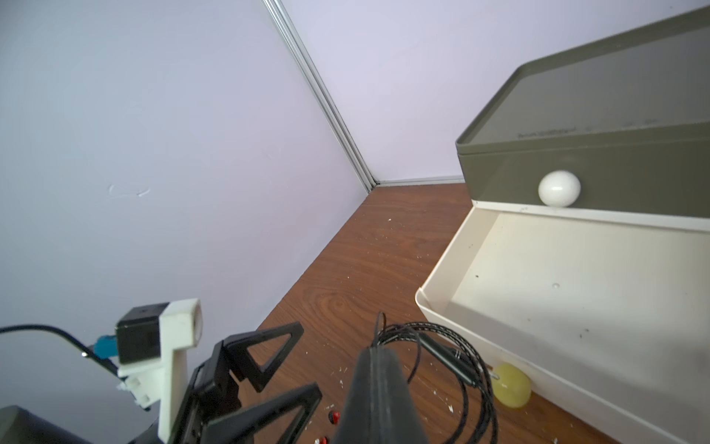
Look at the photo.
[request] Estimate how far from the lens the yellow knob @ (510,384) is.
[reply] 192 millimeters
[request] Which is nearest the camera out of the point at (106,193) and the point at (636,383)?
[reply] The point at (636,383)
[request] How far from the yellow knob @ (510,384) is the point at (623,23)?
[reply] 441 millimeters
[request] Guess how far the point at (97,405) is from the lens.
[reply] 472 millimeters
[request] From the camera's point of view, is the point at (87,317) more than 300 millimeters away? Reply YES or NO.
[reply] YES
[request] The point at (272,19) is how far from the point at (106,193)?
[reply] 512 millimeters
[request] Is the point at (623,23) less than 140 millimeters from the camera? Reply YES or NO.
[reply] NO
